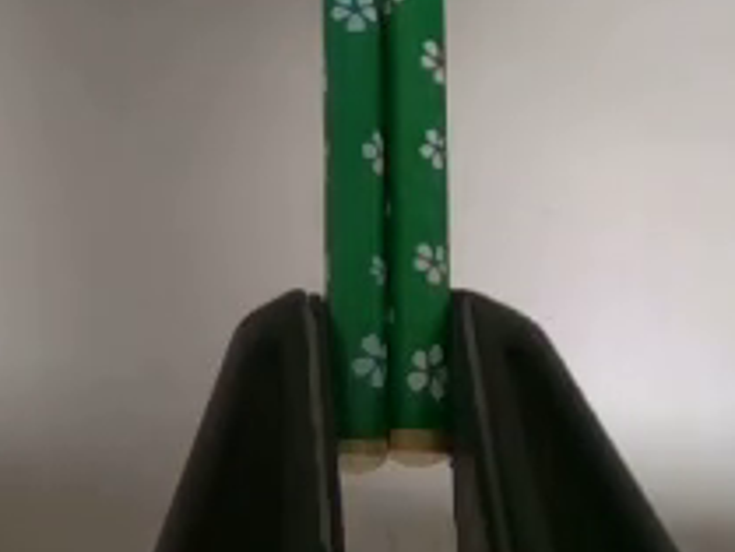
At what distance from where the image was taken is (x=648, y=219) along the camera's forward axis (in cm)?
27.7

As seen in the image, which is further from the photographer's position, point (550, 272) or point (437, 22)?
point (550, 272)

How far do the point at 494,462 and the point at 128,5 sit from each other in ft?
0.595

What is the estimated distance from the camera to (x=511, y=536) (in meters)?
0.096

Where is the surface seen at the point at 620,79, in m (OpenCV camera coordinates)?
(0.058, -0.045, 0.271)

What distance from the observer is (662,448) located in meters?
0.285

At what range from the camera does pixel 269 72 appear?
0.263m

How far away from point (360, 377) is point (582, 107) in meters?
0.160

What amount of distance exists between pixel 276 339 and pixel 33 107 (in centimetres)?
15.8

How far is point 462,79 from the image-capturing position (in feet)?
0.874

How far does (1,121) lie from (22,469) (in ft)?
0.272

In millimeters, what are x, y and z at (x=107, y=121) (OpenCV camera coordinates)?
(-59, -35, 260)

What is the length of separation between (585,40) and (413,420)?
0.164 m

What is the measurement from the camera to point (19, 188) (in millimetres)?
260

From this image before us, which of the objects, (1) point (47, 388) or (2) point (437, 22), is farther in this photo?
(1) point (47, 388)

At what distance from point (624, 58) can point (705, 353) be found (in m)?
0.073

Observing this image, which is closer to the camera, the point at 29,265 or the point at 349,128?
the point at 349,128

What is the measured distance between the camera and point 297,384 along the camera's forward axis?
11.4cm

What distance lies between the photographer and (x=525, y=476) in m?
0.103

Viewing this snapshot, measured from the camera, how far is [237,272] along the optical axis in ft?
0.884

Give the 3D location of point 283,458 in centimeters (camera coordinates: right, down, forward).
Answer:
(-0.8, 1.7, 10.4)
